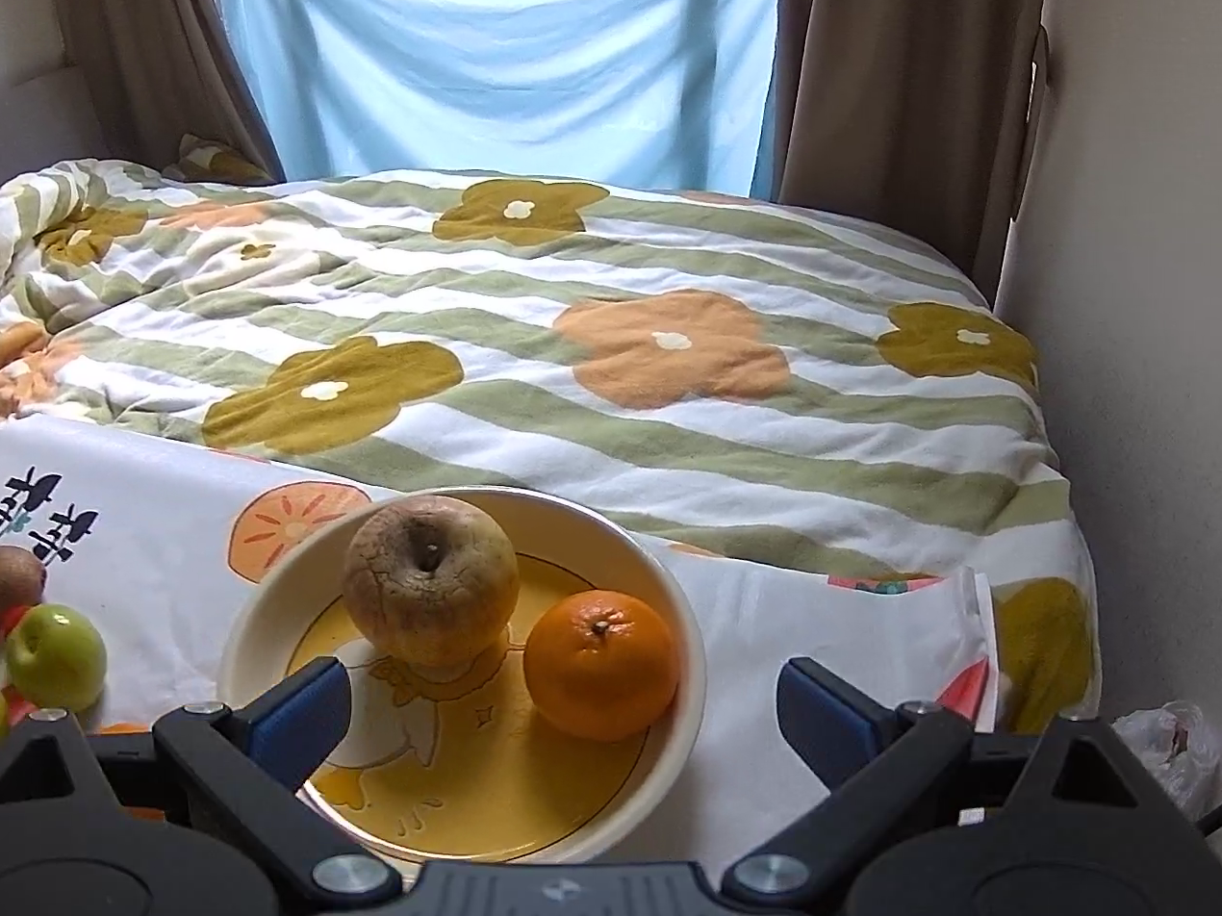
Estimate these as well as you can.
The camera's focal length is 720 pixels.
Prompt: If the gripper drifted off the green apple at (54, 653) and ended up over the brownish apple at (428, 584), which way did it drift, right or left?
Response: right

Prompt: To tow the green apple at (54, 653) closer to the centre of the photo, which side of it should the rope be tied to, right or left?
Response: right

